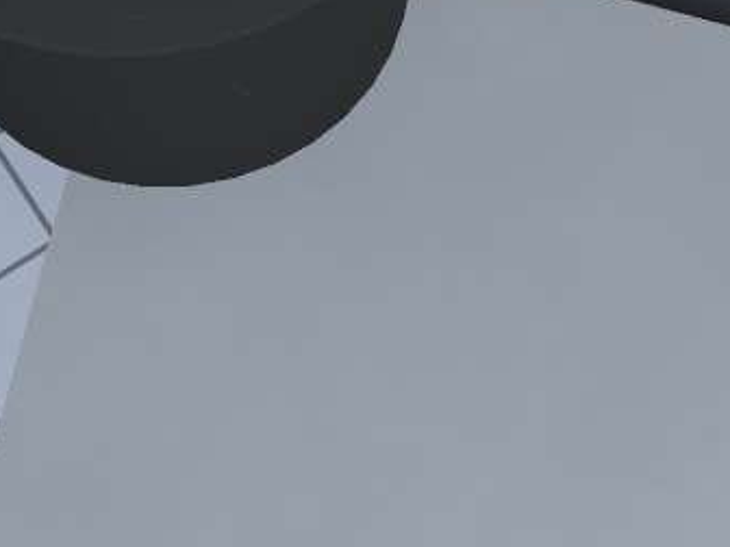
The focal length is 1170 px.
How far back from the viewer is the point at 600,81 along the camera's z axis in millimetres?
464

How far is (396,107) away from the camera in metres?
0.456

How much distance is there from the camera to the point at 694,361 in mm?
433

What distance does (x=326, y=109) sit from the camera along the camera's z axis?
42.9 centimetres
